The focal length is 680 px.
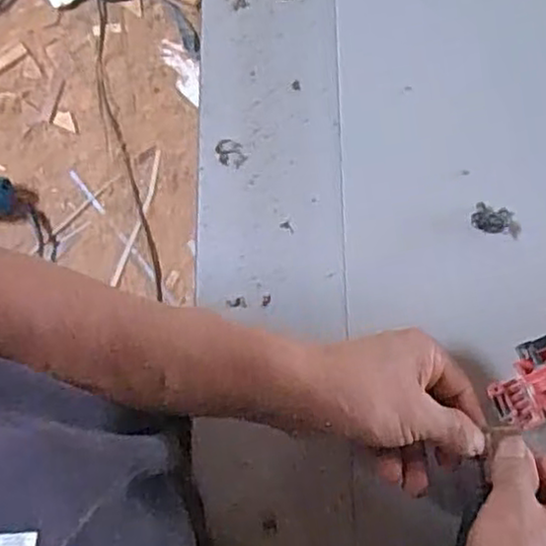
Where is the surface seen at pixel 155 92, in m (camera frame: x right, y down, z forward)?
(-0.237, -0.384, 1.500)

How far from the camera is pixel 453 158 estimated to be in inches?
18.94

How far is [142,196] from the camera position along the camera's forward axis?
1.466 m

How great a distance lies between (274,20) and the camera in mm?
565

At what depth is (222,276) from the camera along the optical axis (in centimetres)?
51.6

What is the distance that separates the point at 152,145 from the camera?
147.6 cm

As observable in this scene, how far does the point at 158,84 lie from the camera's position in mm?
1509

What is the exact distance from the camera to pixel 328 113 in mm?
532

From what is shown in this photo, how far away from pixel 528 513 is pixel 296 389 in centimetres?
13.9

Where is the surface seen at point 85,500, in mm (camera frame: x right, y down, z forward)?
(-80, 100, 324)

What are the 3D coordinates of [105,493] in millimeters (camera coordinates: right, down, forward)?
(-74, 101, 336)

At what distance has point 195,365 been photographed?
378 millimetres

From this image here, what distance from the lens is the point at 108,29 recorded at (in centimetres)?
154.0

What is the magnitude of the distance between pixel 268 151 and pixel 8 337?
0.792 ft

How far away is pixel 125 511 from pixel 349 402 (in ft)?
0.394

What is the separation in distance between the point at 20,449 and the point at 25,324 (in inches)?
3.63

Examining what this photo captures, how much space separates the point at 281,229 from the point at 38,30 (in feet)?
4.075
